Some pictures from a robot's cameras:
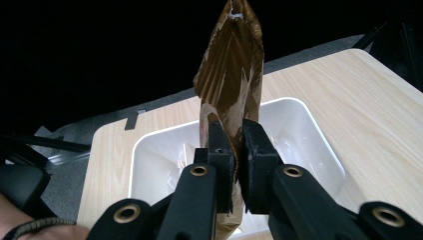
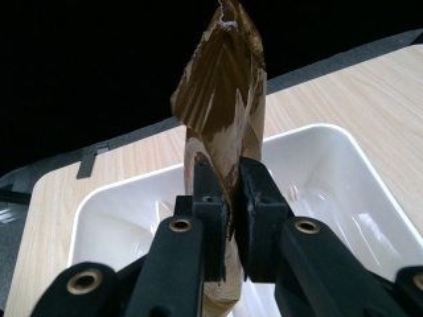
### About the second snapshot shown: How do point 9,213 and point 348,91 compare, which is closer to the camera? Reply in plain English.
It's point 348,91.

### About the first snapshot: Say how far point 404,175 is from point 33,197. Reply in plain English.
Roughly 55.8 cm in a straight line.

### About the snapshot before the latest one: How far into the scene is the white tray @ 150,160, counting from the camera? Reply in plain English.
Depth: 31.6 cm.

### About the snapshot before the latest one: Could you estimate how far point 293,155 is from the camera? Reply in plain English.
Roughly 33.1 cm from the viewpoint.

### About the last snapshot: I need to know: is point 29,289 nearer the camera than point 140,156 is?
Yes.

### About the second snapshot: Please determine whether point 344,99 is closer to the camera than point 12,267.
Yes.

